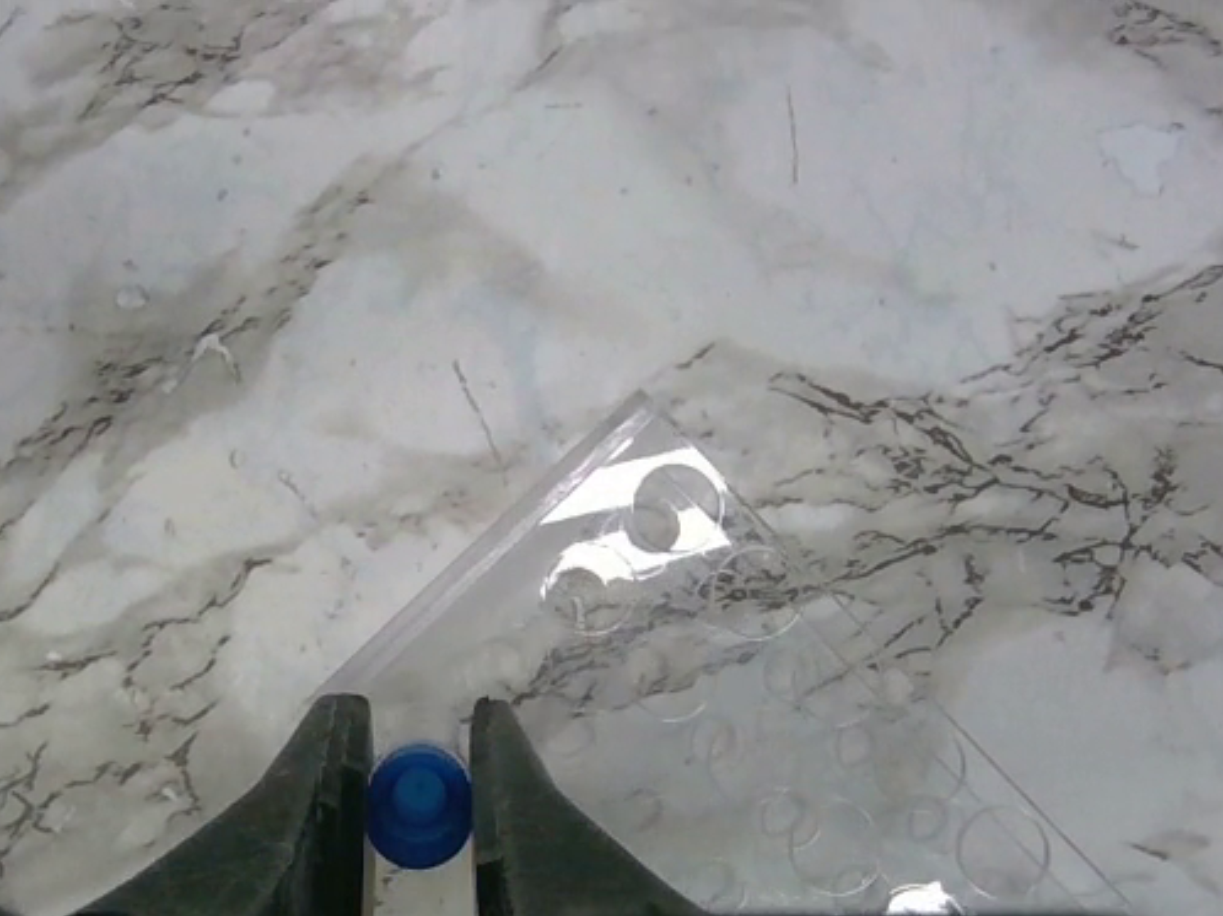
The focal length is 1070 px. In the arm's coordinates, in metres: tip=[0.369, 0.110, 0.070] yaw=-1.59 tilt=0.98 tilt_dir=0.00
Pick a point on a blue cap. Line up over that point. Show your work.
Blue cap: pixel (416, 779)
Spot straight below the gripper: (450, 719)
Offset right in the image: about 0.001 m
Offset up in the image: about -0.006 m
Image right, in the arm's axes = (cos(yaw), sin(yaw)) = (cos(-1.59), sin(-1.59)) = (-0.019, -1.000)
Image up, in the arm's axes = (-sin(yaw), cos(yaw)) = (1.000, -0.019)
Move = offset right * image right + offset up * image up = 0.001 * (-0.019, -1.000) + (-0.006) * (1.000, -0.019) = (-0.006, -0.001) m
New position = tip + move = (0.369, 0.110) + (-0.006, -0.001) = (0.363, 0.109) m
Distance to move = sqrt((-0.006)^2 + (-0.001)^2) = 0.006 m
Lined up to begin with (within 0.02 m)? 0.006 < 0.02, so yes
